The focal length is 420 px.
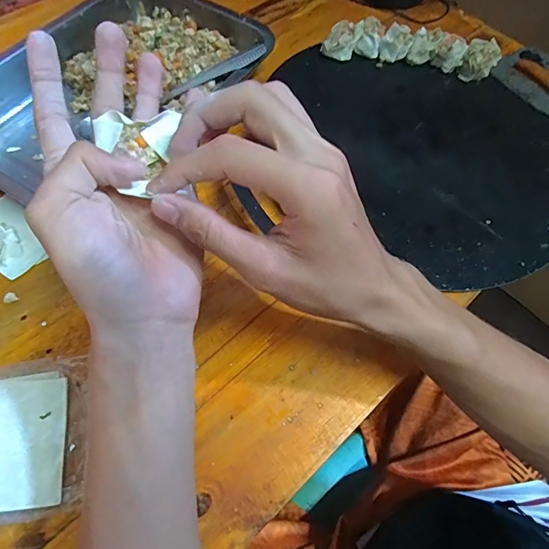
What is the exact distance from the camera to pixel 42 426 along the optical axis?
0.277m

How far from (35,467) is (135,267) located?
16.3 cm

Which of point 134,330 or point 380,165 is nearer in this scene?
point 134,330

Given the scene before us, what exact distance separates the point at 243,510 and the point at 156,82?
0.286 meters

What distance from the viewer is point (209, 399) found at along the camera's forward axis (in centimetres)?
31.0

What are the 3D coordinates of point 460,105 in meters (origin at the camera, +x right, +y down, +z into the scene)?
(0.208, -0.188, 0.467)

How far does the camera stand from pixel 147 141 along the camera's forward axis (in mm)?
236

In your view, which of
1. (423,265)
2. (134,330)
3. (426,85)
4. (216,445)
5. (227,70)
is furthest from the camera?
(426,85)

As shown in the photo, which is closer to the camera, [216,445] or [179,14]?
[216,445]

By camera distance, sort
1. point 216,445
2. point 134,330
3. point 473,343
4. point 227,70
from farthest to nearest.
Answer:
point 227,70 → point 216,445 → point 473,343 → point 134,330

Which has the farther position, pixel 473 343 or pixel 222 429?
pixel 222 429

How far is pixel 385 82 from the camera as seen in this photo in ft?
1.570

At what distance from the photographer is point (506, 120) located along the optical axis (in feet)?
1.500

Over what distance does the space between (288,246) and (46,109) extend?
161mm

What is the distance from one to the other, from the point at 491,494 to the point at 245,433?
1.121 ft

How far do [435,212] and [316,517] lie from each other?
1.378ft

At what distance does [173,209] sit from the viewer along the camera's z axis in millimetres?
213

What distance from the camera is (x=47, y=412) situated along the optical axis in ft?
0.924

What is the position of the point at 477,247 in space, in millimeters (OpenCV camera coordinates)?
(184, -24, 380)

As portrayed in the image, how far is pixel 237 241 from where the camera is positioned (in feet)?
0.699

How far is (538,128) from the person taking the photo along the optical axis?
1.486 feet

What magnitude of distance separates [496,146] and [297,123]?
325mm

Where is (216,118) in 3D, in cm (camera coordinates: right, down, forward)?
(-3.0, -8.1, 21.6)
